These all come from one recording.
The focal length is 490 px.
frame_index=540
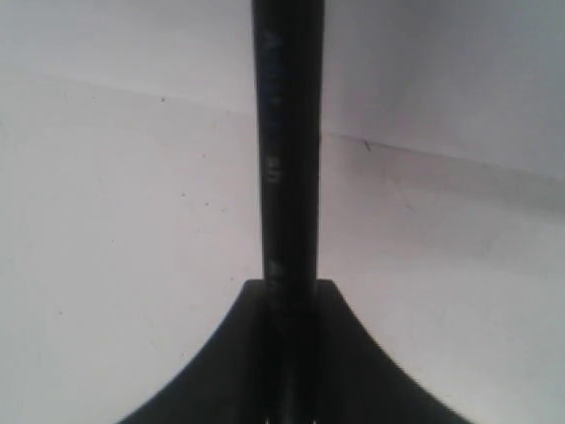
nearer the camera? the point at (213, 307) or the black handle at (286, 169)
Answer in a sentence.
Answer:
Of the point at (213, 307) and the black handle at (286, 169), the camera is closer to the black handle at (286, 169).
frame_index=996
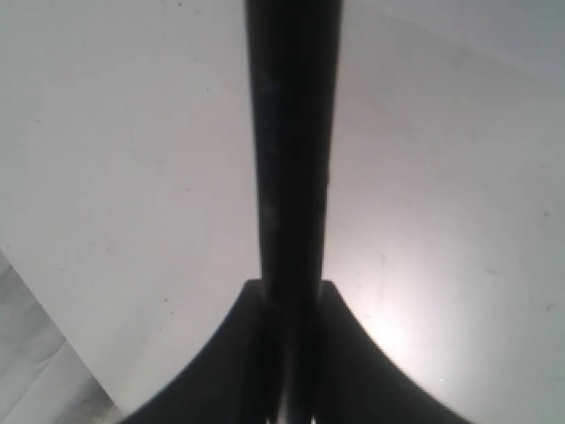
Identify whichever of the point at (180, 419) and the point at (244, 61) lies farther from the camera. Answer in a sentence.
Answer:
Looking at the point at (180, 419) and the point at (244, 61), the one further back is the point at (244, 61).
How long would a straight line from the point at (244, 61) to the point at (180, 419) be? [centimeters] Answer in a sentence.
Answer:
The distance from the point at (244, 61) to the point at (180, 419) is 10.3cm.
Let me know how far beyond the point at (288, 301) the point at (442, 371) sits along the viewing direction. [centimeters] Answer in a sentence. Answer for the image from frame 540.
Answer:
Along the viewing axis, the point at (442, 371) lies beyond the point at (288, 301) by 3.7cm.
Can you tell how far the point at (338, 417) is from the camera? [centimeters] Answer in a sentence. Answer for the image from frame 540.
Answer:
The point at (338, 417) sits 6.7cm from the camera.
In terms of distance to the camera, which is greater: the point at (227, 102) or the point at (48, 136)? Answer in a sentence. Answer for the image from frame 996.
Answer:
Comparing how far the point at (227, 102) and the point at (48, 136) are from the camera, the farther is the point at (48, 136).
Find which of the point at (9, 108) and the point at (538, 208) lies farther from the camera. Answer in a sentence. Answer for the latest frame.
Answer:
Measured from the camera, the farther of the point at (9, 108) and the point at (538, 208) is the point at (9, 108).
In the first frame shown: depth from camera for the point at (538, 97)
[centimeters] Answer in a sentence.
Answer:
By my estimate, the point at (538, 97) is 9.4cm from the camera.
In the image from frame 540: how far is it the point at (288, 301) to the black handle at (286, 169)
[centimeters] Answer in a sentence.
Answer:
The distance of the point at (288, 301) from the black handle at (286, 169) is about 3.3cm.
